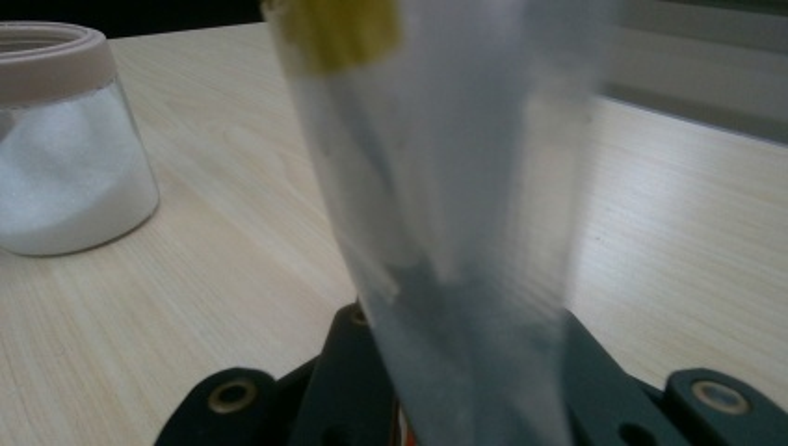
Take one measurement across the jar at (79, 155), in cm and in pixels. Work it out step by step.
Physical size ≈ 11.0 cm
Edges: (79, 26), (79, 249)
Size in pixels = 249 − 26 = 223 px
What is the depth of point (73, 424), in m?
0.136
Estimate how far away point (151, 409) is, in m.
0.141
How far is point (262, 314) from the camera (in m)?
0.177
